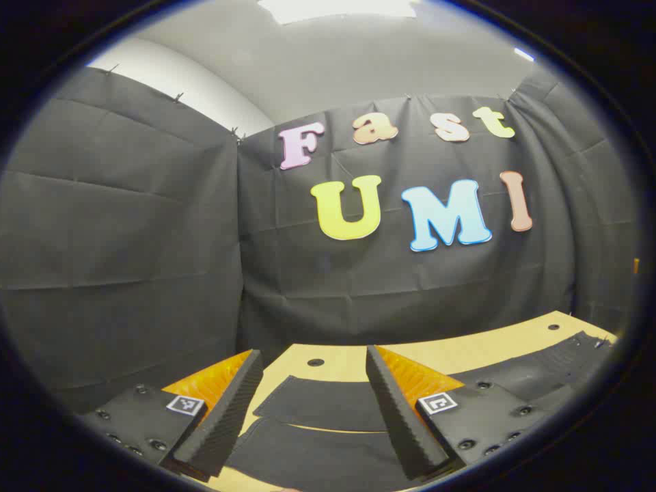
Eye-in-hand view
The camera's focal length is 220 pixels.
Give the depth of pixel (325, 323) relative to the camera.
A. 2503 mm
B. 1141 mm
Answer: B
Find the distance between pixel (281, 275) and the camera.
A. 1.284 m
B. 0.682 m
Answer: A
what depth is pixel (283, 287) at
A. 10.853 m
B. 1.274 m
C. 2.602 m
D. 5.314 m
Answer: B
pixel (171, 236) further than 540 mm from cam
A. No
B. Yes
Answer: B
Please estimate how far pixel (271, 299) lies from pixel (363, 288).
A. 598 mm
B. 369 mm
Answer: A
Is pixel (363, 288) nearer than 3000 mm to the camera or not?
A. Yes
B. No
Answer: A
